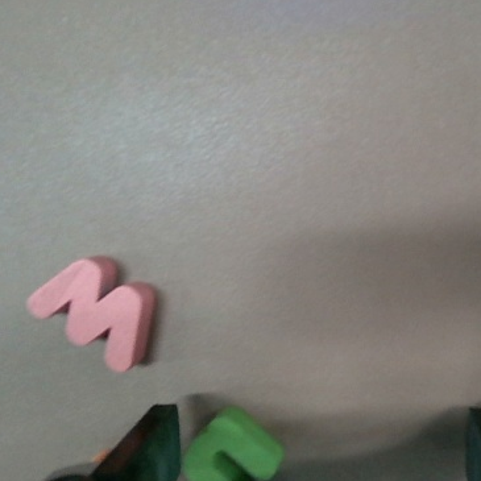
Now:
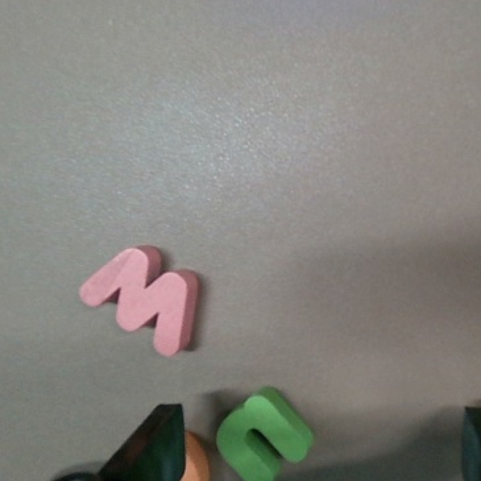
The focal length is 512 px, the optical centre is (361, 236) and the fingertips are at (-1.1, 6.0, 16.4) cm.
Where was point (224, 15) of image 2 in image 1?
[187, 18]
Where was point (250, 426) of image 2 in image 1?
[217, 448]
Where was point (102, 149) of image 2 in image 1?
[54, 153]
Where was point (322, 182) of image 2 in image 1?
[284, 198]
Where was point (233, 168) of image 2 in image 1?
[193, 179]
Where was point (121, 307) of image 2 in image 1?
[71, 321]
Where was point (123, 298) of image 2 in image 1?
[73, 311]
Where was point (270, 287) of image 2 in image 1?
[230, 302]
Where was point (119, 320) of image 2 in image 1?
[68, 334]
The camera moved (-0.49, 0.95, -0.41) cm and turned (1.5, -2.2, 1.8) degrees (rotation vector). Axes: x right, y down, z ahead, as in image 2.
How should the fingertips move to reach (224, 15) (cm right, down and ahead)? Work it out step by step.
Match in image 1: (187, 18)
Lens distortion: small
Without the rotation = (187, 18) rotated by (-1.5, 2.2, -1.8) degrees = (204, 41)
Disparity in y = 41 - 15 = 26 px
Pixels from centre = 41 - 236 = -195 px
Depth = (focal length * move down - pixels from centre * move ahead) / disparity = (512 * 0.95 - (-195) * (-0.41)) / 26 = (486.4 - 79.95) / 26 = 406.45 / 26 = 15.6 cm
Right of the camera = (x - centre x) * depth / focal length = (224 - 361) * 15.6 / 512 = -4.2 cm
Down from the camera = (y - centre y) * depth / focal length = (15 - 236) * 15.6 / 512 = -6.7 cm
From the fingertips = (right, down, depth) - fingertips = (-4.2, -6.7, 15.6) - (-1.1, 6.0, 16.4) = (-3.1, -12.7, -0.8) cm
If I closed now, would that point be between the fingertips? no
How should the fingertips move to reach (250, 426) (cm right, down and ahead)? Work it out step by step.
Match in image 1: (217, 448)
Lens distortion: small
Without the rotation = (217, 448) rotated by (-1.5, 2.2, -1.8) degrees = (243, 466)
Disparity in y = 466 - 426 = 40 px
Pixels from centre = 466 - 236 = 230 px
Depth = (focal length * move down - pixels from centre * move ahead) / disparity = (512 * 0.95 - 230 * (-0.41)) / 40 = (486.4 - (-94.3)) / 40 = 580.7 / 40 = 14.5 cm
Right of the camera = (x - centre x) * depth / focal length = (250 - 361) * 14.5 / 512 = -3.1 cm
Down from the camera = (y - centre y) * depth / focal length = (426 - 236) * 14.5 / 512 = 5.4 cm
From the fingertips = (right, down, depth) - fingertips = (-3.1, 5.4, 14.5) - (-1.1, 6.0, 16.4) = (-2.0, -0.6, -1.9) cm
If I closed now, would that point be between the fingertips? maybe
